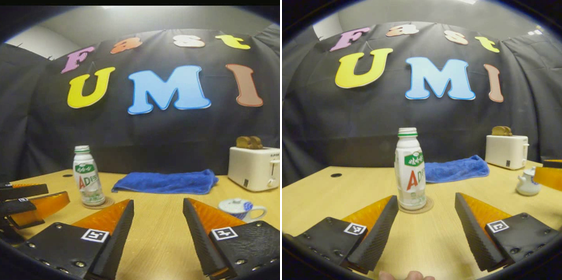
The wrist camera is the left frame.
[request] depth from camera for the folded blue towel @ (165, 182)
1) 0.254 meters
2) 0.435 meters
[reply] 2
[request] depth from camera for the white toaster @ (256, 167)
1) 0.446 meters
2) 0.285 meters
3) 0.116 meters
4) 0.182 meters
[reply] 2
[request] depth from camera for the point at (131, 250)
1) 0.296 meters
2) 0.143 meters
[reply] 2
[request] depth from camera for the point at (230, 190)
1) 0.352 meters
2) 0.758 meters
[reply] 1
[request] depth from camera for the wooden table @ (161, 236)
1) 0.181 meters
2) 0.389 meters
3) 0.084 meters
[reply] 1
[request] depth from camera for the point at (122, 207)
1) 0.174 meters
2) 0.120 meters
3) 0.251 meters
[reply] 2
